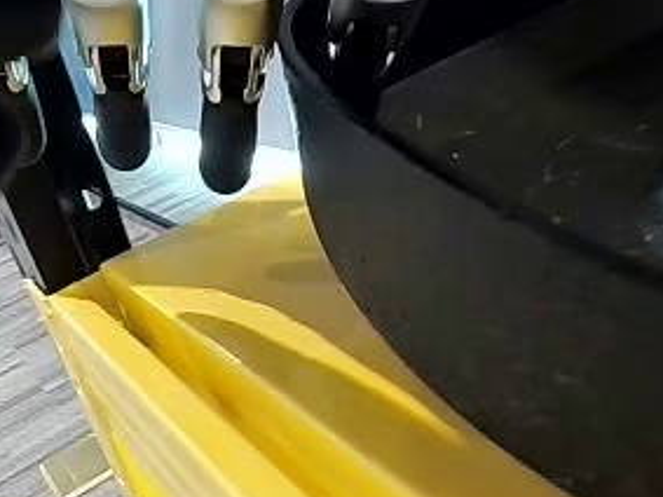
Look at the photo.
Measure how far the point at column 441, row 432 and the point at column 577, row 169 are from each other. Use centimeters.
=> 7.9 centimeters
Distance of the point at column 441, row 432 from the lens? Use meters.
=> 0.179 meters
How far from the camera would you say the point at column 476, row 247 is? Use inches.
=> 5.5 inches
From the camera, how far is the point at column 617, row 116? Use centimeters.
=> 22.7 centimeters
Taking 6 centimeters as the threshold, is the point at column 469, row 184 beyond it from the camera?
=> Yes
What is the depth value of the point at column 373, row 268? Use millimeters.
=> 167 millimeters
